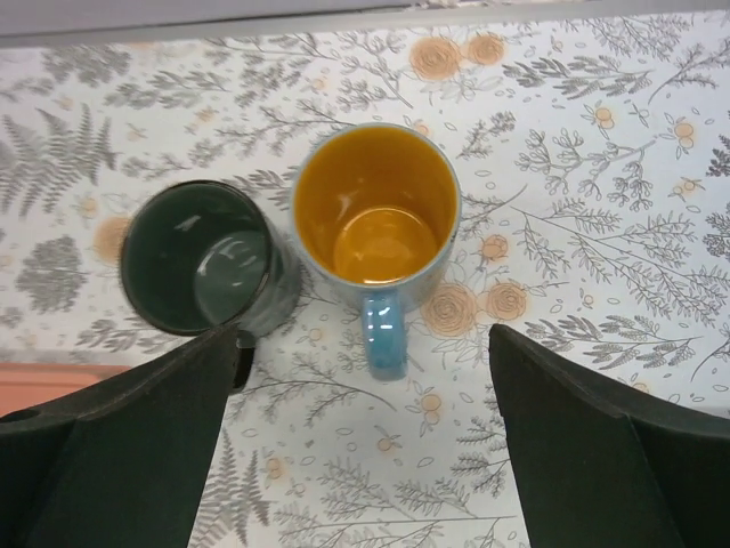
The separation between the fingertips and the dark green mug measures 21.6 centimeters.
